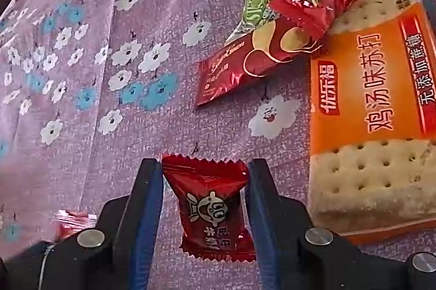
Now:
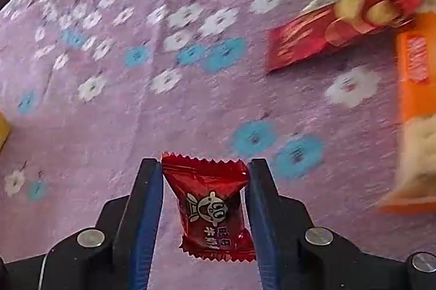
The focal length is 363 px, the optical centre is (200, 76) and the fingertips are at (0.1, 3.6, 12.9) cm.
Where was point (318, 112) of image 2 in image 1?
[242, 145]
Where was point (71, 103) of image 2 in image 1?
[36, 148]
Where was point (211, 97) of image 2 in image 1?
[149, 135]
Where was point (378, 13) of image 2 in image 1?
[290, 40]
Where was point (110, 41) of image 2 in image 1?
[65, 83]
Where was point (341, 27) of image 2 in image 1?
[257, 57]
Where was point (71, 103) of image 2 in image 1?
[35, 148]
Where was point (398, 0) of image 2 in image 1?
[304, 28]
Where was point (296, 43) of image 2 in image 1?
[218, 77]
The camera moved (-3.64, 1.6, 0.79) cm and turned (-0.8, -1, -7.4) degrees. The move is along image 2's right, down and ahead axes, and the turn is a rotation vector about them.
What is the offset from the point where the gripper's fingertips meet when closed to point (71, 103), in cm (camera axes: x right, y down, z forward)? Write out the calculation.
Same point in image 1: (36, 148)
Lens distortion: too large to triangulate
Depth ≈ 25.9 cm
Right of the camera ≈ -9.6 cm
Down from the camera ≈ 2.0 cm
From the fingertips = (right, down, depth) - fingertips = (-9.6, 2.0, 25.9) - (0.1, 3.6, 12.9) = (-9.7, -1.6, 13.0) cm
Between the fingers? no
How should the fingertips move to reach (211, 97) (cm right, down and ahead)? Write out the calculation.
Same point in image 1: (149, 135)
Lens distortion: small
Corrected for the turn = (149, 135) rotated by (0.8, 1, 7.4) degrees = (149, 123)
Disparity in x = 149 - 211 = -62 px
Pixels from centre = 149 - 200 = -51 px
Depth = (focal length × move right - pixels from centre × move ahead) / disparity = (363 × (-3.64) - (-51) × 0.79) / (-62) = (-1321.32 - (-40.29)) / (-62) = -1281.03 / (-62) = 20.7 cm
Right of the camera = (x - centre x) × depth / focal length = (211 - 200) × 20.7 / 363 = 0.6 cm
Down from the camera = (y - centre y) × depth / focal length = (97 - 76) × 20.7 / 363 = 1.2 cm
From the fingertips = (right, down, depth) - fingertips = (0.6, 1.2, 20.7) - (0.1, 3.6, 12.9) = (0.5, -2.4, 7.8) cm
Between the fingers? no
